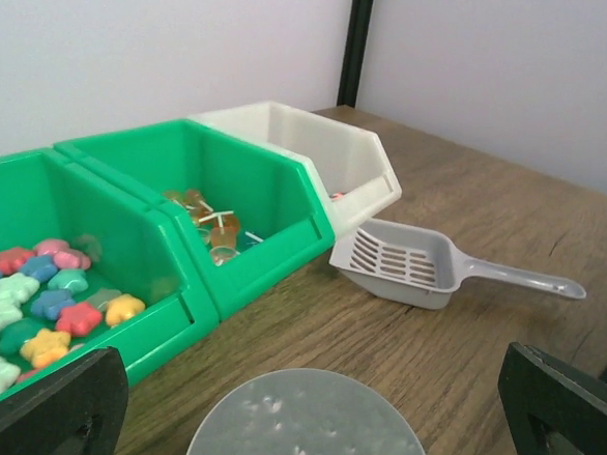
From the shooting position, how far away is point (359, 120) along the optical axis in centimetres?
71.6

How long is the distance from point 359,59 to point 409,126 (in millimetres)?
182

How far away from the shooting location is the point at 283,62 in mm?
683

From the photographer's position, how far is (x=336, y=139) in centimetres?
42.0

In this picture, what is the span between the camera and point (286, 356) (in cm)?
25.3

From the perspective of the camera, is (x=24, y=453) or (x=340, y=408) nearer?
(x=24, y=453)

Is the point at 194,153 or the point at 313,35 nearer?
the point at 194,153

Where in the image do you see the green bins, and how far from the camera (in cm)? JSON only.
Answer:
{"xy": [172, 252], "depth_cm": 22.3}

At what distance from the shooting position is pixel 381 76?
77.8cm

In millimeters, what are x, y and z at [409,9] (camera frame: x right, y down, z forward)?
(186, -381, 698)

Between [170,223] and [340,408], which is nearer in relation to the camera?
[340,408]

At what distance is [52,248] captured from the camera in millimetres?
294

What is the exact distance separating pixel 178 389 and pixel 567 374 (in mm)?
204

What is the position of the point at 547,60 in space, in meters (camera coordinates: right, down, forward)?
(0.357, -0.244, 0.578)

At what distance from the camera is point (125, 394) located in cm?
9.7

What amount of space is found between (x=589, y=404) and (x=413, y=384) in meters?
0.193

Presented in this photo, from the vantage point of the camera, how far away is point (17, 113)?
0.439 m

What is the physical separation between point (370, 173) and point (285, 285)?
0.527 feet
